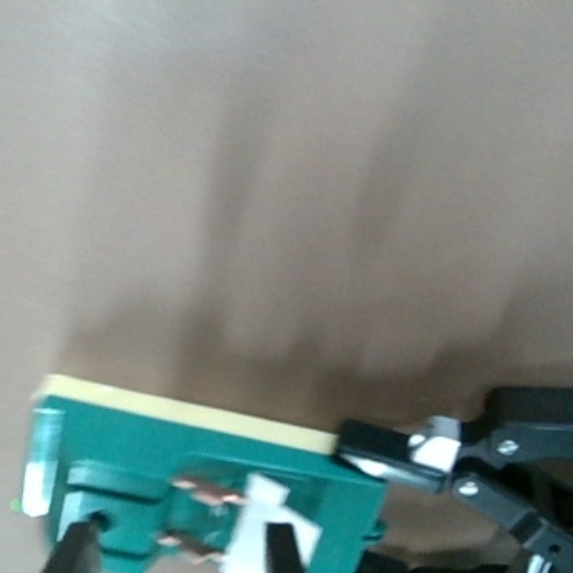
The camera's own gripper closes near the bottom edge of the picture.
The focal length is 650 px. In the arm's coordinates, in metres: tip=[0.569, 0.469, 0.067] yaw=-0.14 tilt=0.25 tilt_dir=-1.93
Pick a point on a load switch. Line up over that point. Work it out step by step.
Load switch: pixel (185, 487)
Where the gripper would land: (191, 481)
Offset right in the image ~ -0.002 m
Offset up in the image ~ -0.002 m
Image right, in the arm's axes = (cos(yaw), sin(yaw)) = (cos(-0.14), sin(-0.14)) = (0.990, -0.140)
Image up, in the arm's axes = (-sin(yaw), cos(yaw)) = (0.140, 0.990)
Move = offset right * image right + offset up * image up = -0.002 * (0.990, -0.140) + (-0.002) * (0.140, 0.990) = (-0.002, -0.002) m
Target = tip + move = (0.569, 0.469) + (-0.002, -0.002) = (0.567, 0.467) m
Length of the move = sqrt((-0.002)**2 + (-0.002)**2) = 0.003 m
Lined up before moving (within 0.02 m)? 0.003 < 0.02, so yes
